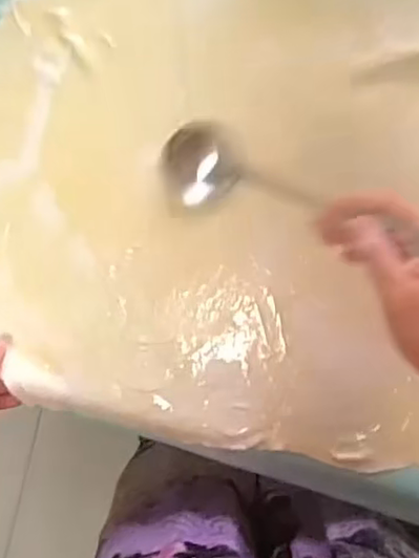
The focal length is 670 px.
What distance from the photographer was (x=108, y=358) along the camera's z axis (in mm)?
562

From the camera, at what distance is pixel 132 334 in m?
0.562

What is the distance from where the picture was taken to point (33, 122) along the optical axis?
57.4 cm

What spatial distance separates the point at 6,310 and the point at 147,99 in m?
0.216

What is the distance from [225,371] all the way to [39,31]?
33.1 centimetres

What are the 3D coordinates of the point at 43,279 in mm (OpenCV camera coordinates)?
(-140, 0, 569)

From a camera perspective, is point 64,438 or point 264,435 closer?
point 264,435

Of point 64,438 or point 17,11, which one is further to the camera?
point 64,438

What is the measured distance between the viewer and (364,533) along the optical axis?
53.9cm

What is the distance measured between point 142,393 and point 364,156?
0.269m

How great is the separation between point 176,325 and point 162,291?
3.2 cm

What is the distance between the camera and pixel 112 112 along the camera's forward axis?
22.21 inches

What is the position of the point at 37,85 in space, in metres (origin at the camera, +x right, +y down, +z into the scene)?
(-0.147, -0.167, 0.573)

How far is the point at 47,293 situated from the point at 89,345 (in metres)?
0.057

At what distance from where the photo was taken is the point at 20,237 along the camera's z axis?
572 millimetres

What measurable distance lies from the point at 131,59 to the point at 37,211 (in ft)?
0.500

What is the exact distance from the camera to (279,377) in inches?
22.24

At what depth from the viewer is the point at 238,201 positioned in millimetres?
553

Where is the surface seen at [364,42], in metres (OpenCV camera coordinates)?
(0.127, -0.194, 0.539)

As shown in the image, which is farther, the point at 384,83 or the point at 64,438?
the point at 64,438

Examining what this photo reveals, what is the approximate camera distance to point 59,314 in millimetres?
568
